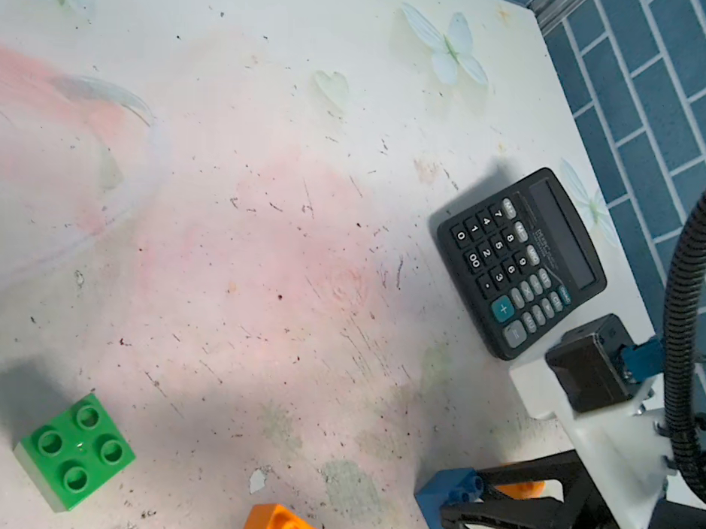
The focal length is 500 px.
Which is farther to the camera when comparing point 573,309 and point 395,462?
point 573,309

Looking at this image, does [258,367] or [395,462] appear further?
[395,462]

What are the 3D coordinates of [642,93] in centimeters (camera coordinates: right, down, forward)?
(34.6, -18.8, 68.7)

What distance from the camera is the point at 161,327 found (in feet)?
0.85

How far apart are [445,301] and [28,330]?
0.29 metres

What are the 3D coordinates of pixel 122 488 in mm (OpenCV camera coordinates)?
(-110, 100, 219)

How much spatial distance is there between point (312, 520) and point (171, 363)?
11.5 centimetres

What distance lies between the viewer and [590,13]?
730mm

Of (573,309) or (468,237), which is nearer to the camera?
(468,237)

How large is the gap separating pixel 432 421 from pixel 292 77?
258 millimetres

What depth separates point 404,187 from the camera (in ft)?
1.41

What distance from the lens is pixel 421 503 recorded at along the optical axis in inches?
12.54

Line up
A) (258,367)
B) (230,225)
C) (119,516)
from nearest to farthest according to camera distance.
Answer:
(119,516), (258,367), (230,225)

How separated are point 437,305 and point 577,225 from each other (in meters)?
0.17

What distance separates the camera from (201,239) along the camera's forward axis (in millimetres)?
295

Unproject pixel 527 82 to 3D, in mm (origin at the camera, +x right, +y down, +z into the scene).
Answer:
(193, -188, 630)

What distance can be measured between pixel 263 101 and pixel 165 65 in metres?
0.07

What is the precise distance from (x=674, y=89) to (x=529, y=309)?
386 mm

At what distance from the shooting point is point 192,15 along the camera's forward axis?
0.35 m

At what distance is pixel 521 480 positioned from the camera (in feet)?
1.02

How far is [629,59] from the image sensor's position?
0.70m

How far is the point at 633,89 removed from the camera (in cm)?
69.4

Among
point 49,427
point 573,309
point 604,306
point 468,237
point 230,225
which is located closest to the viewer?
point 49,427
